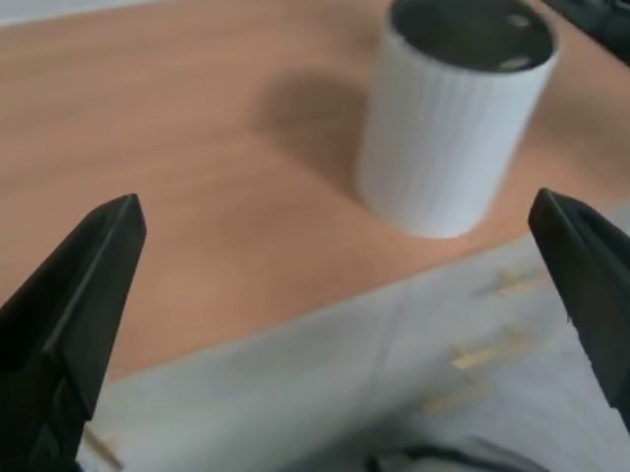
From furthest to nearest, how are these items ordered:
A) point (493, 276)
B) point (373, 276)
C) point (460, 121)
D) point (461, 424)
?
point (461, 424), point (493, 276), point (373, 276), point (460, 121)

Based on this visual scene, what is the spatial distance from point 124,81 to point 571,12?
70.0 cm

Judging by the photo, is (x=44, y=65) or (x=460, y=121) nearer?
(x=460, y=121)

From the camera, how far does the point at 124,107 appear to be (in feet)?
2.085

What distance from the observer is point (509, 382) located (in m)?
1.290

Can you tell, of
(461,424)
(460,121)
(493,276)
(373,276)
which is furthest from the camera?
(461,424)

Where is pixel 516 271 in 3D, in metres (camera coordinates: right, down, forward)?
(0.257, 0.045, 0.678)

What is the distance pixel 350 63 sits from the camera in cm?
71.9

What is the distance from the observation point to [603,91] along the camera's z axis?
0.726m

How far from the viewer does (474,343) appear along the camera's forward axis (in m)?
0.856

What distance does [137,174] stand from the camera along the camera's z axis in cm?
57.2

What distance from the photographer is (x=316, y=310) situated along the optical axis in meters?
0.493

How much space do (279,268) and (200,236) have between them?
89 millimetres

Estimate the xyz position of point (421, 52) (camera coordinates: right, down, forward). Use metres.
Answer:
(0.081, -0.141, 0.400)

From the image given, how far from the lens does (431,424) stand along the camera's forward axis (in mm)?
1118

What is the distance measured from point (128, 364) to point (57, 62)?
456 mm

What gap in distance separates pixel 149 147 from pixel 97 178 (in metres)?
0.069

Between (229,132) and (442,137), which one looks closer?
(442,137)

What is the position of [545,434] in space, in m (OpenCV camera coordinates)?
(0.542, 0.467, 1.244)

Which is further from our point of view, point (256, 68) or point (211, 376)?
point (256, 68)

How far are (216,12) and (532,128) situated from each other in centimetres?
48.0

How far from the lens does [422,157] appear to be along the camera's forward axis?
1.498ft

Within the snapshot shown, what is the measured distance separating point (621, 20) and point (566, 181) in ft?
1.357
